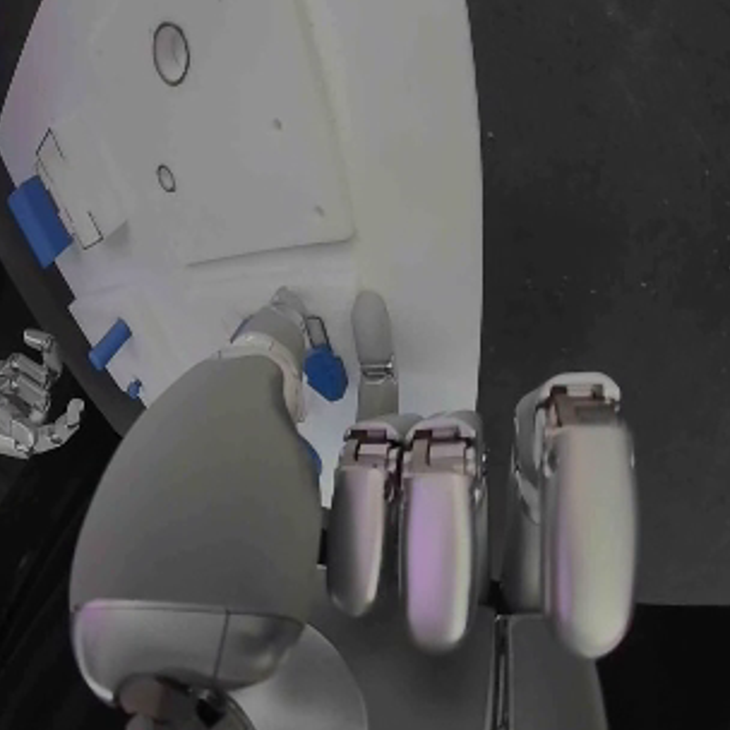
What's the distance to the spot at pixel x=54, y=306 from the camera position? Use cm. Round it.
29
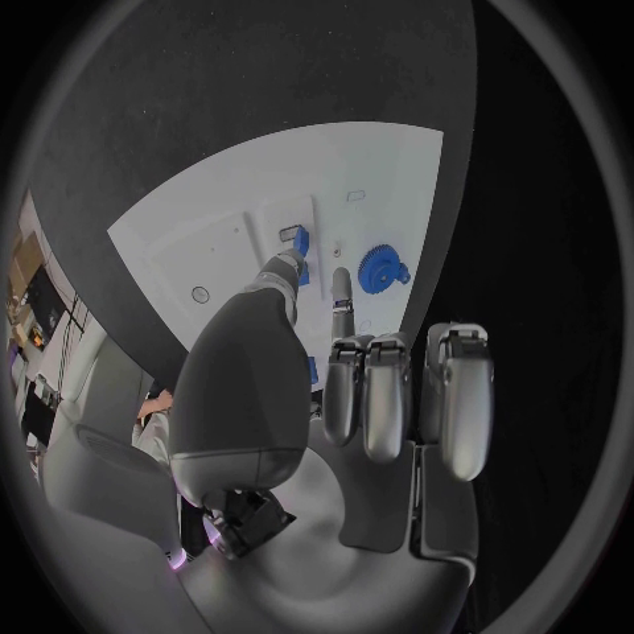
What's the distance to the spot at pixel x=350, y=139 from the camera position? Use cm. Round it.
14
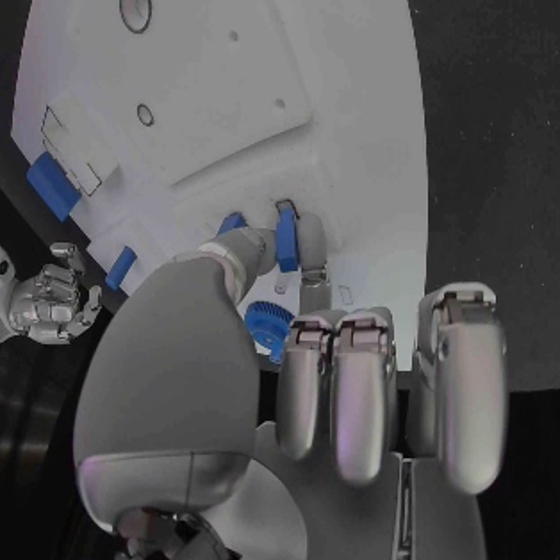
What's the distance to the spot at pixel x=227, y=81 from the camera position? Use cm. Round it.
9
